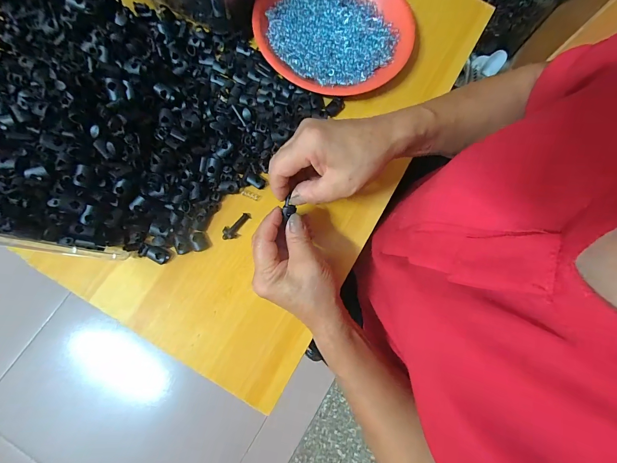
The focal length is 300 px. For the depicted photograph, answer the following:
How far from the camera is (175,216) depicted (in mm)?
315

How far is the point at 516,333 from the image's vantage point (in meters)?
0.156

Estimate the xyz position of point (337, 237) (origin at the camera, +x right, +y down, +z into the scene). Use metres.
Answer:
(0.032, 0.006, 0.337)

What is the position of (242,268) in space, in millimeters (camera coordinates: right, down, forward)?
(-71, 40, 323)

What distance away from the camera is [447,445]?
180mm

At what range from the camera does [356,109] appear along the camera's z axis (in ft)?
1.222

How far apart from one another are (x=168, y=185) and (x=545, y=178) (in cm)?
31.5

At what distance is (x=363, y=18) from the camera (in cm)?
37.1

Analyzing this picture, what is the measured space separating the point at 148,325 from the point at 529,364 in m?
0.318

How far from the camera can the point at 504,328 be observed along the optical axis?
0.161 m

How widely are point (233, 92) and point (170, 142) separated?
0.101 m

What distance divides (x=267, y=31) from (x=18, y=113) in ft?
0.869

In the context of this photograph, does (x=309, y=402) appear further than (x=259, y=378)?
Yes

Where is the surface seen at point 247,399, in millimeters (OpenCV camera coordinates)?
(-60, 167, 295)

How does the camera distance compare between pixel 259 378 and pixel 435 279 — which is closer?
pixel 435 279

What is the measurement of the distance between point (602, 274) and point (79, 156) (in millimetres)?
389

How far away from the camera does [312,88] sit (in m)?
0.342

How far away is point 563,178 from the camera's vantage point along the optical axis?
16.7 centimetres

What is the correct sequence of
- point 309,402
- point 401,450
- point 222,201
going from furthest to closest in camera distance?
1. point 309,402
2. point 222,201
3. point 401,450

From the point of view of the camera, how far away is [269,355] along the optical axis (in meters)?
0.301

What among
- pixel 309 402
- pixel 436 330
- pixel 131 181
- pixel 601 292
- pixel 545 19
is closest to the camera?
pixel 601 292

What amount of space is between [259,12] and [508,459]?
46.2 cm

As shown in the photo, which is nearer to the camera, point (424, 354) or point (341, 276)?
point (424, 354)
